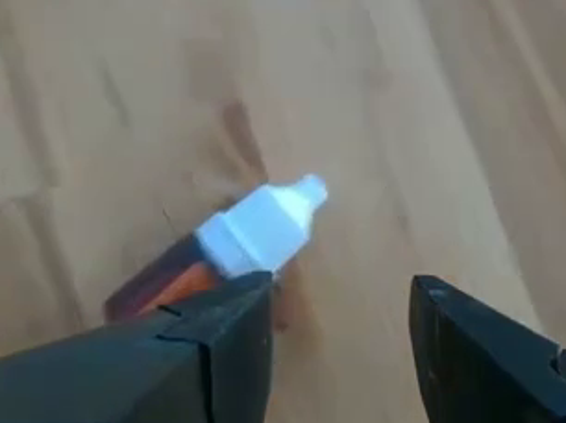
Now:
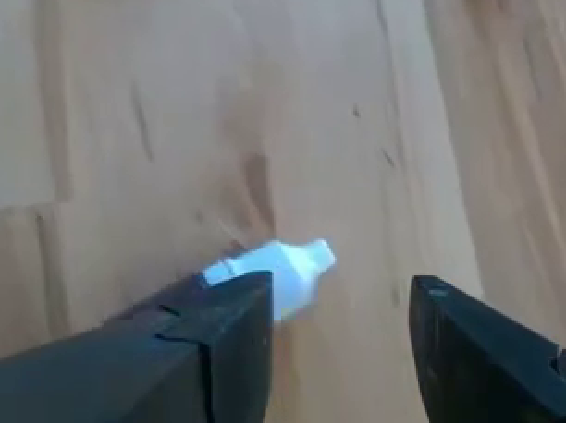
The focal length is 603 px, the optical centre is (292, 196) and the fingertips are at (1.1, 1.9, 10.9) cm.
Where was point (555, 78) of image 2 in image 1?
out of view
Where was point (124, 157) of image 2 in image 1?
[103, 133]
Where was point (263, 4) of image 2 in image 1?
out of view
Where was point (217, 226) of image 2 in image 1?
[206, 183]
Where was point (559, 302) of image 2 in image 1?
out of view
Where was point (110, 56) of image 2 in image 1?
[68, 33]
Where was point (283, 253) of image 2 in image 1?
[275, 200]
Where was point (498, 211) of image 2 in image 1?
[499, 118]
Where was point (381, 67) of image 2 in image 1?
out of view
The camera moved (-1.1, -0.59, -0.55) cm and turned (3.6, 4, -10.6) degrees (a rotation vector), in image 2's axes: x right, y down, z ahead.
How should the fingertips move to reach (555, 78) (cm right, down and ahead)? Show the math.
Same point in image 1: out of view, so can't triangulate
Depth ≈ 14.5 cm
Right of the camera = (x - centre x) * depth / focal length = (555 - 292) * 14.5 / 603 = 6.3 cm
Down from the camera = (y - centre y) * depth / focal length = (78 - 196) * 14.5 / 603 = -2.8 cm
Offset = (right, down, depth) - fingertips = (6.3, -2.8, 14.5) - (1.1, 1.9, 10.9) = (5.2, -4.7, 3.6) cm
Is that point where the fingertips would close? no
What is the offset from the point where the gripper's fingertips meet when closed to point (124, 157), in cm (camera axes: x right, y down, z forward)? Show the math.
Same point in image 1: (103, 133)
Lens distortion: small
With the camera's turn undone = (103, 133) rotated by (-3.6, -4, 10.6) degrees = (69, 132)
Shift in x = 69 - 124 = -55 px
Pixels from centre = 69 - 292 = -223 px
Depth = (focal length * move right - pixels from centre * move ahead) / shift = (603 * (-1.1) - (-223) * (-0.55)) / (-55) = (-663.3 - 122.65) / (-55) = -785.95 / (-55) = 14.3 cm
Right of the camera = (x - centre x) * depth / focal length = (124 - 292) * 14.3 / 603 = -4.0 cm
Down from the camera = (y - centre y) * depth / focal length = (157 - 196) * 14.3 / 603 = -0.9 cm
Offset = (right, down, depth) - fingertips = (-4.0, -0.9, 14.3) - (1.1, 1.9, 10.9) = (-5.1, -2.8, 3.4) cm
Is that point where the fingertips would close? no
